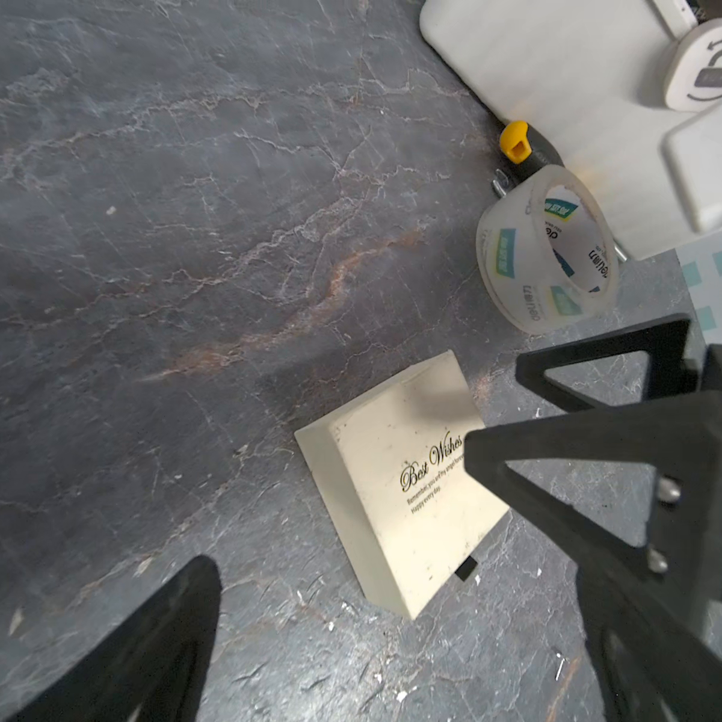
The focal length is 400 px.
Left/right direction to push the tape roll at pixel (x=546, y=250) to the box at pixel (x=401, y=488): left.
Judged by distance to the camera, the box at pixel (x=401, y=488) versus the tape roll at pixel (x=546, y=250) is closer.
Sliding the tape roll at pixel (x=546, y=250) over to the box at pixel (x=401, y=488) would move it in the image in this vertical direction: down.
